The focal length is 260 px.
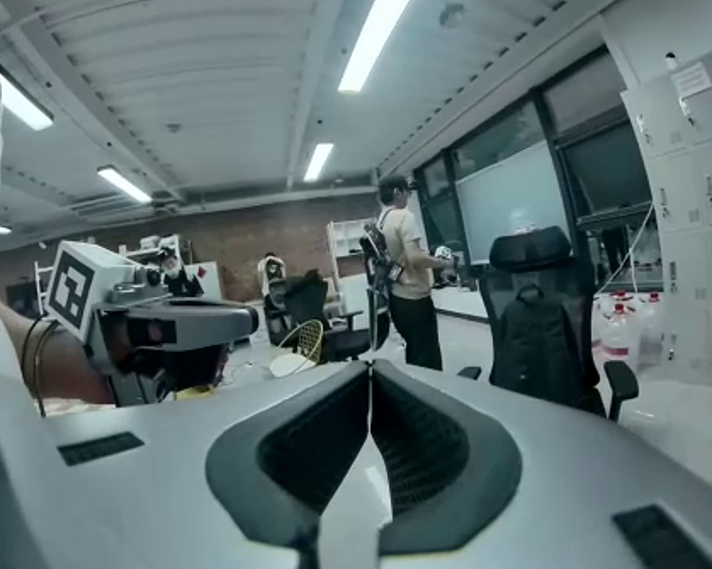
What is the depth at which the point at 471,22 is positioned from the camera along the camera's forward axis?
1290 mm

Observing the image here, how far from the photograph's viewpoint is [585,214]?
76.51 inches

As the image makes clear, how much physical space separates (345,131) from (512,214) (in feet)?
7.743

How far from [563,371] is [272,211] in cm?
482.5

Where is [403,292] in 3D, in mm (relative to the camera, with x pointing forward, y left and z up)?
(1560, -289, -56)

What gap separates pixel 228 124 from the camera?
236.5 centimetres

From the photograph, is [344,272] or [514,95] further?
[344,272]

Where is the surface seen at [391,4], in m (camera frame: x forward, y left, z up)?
(0.873, -0.180, 1.500)

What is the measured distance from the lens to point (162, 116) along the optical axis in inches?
74.31

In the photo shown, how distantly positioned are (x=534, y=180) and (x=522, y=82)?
1.080 metres

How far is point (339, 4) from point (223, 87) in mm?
1387

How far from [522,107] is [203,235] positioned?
5.342 m

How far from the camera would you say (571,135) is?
169.5 centimetres

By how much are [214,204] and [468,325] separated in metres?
4.553

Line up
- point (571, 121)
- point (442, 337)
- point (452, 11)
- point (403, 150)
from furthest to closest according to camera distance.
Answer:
point (403, 150) > point (442, 337) > point (571, 121) > point (452, 11)

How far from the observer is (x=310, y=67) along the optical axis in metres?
1.539

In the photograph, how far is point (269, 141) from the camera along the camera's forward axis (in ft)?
9.710

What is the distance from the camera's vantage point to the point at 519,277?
1.069 meters

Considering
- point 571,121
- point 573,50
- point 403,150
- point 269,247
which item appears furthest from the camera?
point 269,247

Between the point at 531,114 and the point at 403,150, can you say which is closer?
the point at 531,114

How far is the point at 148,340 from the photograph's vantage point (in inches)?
7.42

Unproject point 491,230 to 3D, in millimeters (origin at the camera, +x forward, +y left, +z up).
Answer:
(3114, -1829, 684)

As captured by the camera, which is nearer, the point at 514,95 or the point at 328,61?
the point at 328,61
